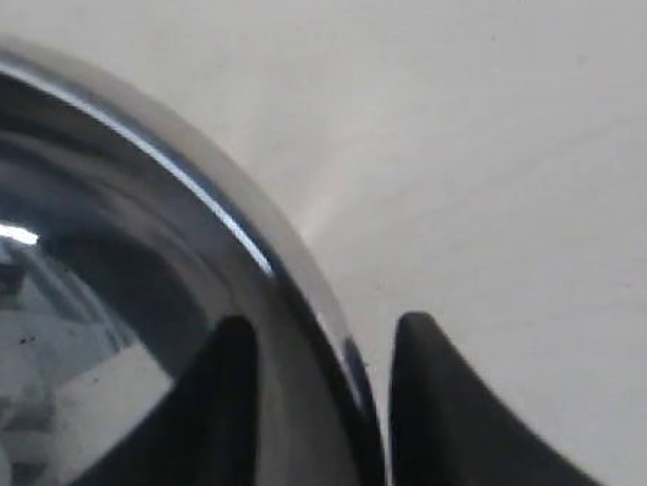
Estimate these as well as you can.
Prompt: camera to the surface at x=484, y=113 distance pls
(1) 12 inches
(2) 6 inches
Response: 2

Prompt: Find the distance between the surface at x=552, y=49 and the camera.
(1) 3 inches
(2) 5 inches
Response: 2

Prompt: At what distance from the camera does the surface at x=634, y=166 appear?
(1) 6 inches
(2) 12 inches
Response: 1

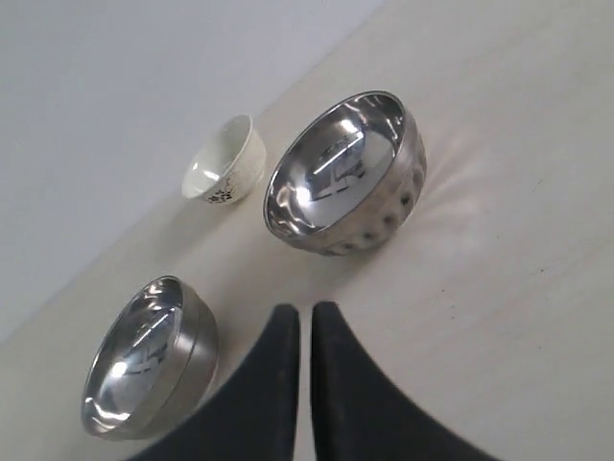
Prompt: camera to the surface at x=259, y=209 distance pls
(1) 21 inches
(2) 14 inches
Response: 1

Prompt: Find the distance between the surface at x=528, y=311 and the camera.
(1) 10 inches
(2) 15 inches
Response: 1

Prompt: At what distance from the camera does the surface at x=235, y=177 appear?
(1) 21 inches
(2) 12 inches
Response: 1

